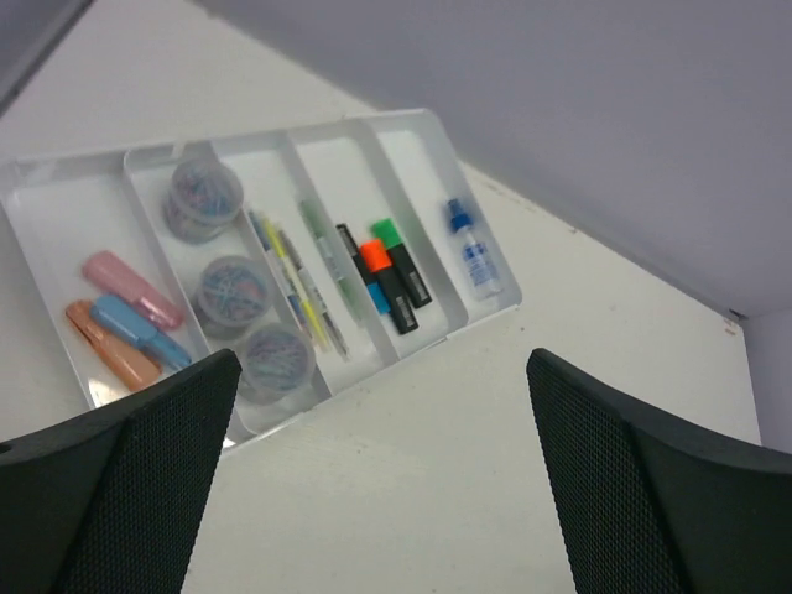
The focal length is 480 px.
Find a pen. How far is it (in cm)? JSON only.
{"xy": [309, 213], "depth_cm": 50.2}
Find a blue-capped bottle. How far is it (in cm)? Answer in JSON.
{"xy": [483, 272], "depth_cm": 59.3}
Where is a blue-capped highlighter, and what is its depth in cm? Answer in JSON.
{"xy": [111, 312], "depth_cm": 36.8}
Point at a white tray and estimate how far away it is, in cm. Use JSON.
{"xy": [366, 170], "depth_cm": 56.6}
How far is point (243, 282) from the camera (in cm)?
39.8
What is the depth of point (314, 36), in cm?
57.1
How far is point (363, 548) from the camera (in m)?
0.428
